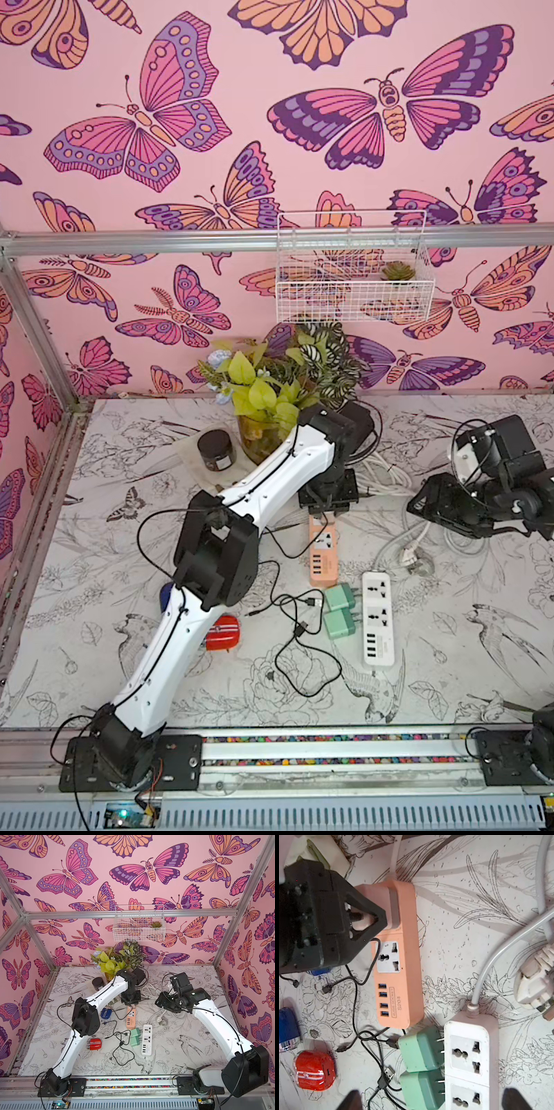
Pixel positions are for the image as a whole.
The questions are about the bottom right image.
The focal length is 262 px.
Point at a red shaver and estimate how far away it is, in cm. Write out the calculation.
Location: (313, 1070)
Endpoints: (296, 1071), (335, 1070)
Apparent span = √((335 − 296)² + (1071 − 1070)²) = 39 px
Real span ≈ 6.3 cm
Depth = focal length × real span / apparent span = 262 × 6.3 / 39 = 42.3 cm
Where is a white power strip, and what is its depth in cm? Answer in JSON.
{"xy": [471, 1035], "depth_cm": 25.8}
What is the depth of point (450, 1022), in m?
0.27
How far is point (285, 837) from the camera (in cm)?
18.8
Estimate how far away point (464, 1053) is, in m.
0.27
